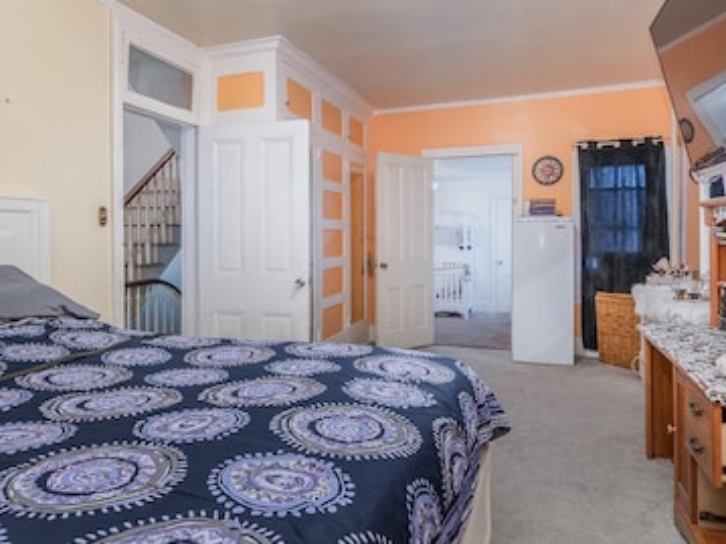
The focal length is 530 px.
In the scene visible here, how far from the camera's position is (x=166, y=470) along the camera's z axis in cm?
86

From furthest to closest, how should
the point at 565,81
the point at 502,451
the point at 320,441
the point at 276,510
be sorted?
the point at 565,81, the point at 502,451, the point at 320,441, the point at 276,510

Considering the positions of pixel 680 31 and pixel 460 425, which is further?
pixel 680 31

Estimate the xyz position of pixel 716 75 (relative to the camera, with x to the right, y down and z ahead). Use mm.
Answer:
(1403, -793, 2209)

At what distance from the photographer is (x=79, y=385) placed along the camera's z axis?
136cm

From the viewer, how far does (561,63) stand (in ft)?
14.0

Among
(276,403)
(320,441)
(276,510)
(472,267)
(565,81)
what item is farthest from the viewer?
(472,267)

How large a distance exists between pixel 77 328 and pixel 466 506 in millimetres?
1578

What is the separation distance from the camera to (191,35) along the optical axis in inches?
137

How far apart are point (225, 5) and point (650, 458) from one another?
342cm

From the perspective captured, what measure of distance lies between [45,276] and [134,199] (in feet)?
5.61

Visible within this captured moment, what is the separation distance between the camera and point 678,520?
227cm

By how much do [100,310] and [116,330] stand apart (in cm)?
106

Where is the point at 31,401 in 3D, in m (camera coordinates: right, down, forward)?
(-0.79, 0.30, 1.21)

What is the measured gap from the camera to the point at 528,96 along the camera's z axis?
5.22 m

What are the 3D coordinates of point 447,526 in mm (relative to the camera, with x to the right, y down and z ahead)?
(178, 550, 1209)

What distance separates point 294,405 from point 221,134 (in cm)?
291

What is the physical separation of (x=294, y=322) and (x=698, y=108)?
2.50 m

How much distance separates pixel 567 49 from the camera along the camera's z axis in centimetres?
394

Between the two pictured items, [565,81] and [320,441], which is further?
[565,81]

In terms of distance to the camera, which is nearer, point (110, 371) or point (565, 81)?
point (110, 371)

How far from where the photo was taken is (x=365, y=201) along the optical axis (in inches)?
219

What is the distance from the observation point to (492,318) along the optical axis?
26.1 ft
